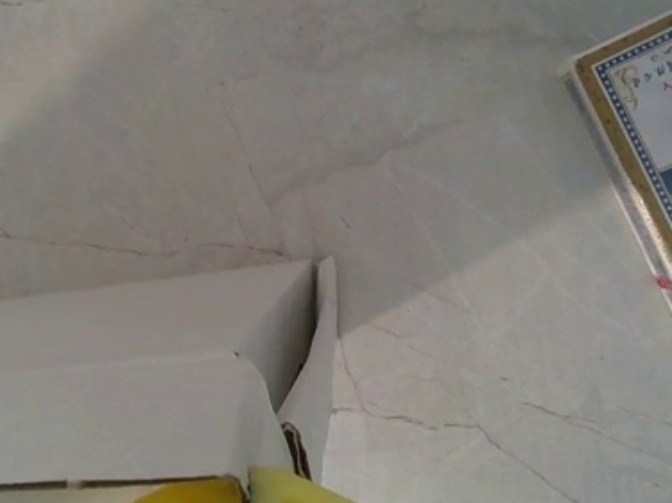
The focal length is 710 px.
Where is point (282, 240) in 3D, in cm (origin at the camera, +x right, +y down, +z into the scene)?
(-1.8, -0.4, 22.8)

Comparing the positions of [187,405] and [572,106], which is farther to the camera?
[572,106]

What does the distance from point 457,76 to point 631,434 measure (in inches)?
4.76

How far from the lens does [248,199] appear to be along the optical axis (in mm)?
228

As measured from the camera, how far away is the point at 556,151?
22.2 cm

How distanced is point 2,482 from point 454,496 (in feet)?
0.55

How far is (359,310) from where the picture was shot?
22.9 cm

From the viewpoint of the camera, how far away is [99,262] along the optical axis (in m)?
0.23

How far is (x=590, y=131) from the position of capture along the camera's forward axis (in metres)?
0.22

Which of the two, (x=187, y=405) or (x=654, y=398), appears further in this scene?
(x=654, y=398)

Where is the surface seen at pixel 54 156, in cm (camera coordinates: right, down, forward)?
(-9.6, -3.3, 23.0)

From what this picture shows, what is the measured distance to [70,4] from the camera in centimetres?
22.6

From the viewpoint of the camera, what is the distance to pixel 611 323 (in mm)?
225

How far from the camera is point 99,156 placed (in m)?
0.23

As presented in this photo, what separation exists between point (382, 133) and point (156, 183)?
2.96 inches

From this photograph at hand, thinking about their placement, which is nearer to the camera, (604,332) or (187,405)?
(187,405)

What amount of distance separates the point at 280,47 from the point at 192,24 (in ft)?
0.10

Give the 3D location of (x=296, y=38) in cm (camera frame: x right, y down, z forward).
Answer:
(-1.3, -6.8, 22.3)

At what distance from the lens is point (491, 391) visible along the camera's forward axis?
228 mm

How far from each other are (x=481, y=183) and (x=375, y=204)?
0.03 metres

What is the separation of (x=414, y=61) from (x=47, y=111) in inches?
4.83
